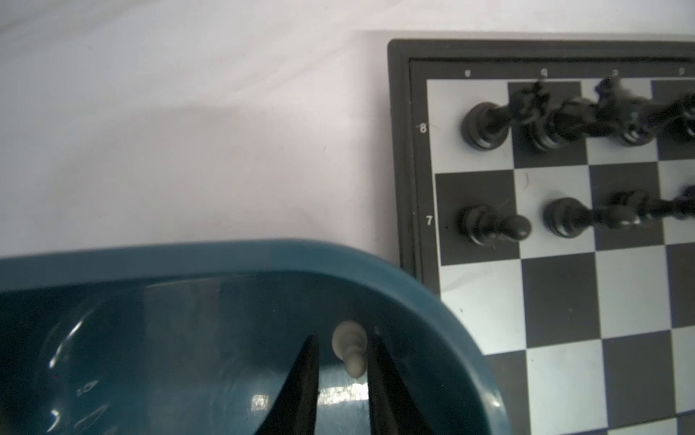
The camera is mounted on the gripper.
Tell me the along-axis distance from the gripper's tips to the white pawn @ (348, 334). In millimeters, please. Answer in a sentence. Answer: Projected onto the approach axis, the distance from the fingertips to the white pawn @ (348, 334) comes to 12 mm.
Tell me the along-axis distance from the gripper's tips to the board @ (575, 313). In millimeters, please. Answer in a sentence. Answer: Projected onto the approach axis, the distance from the fingertips to the board @ (575, 313) comes to 13 mm.
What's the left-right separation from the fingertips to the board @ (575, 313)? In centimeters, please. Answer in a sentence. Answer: The left/right gap between the gripper fingers and the board @ (575, 313) measures 10.1 cm right.
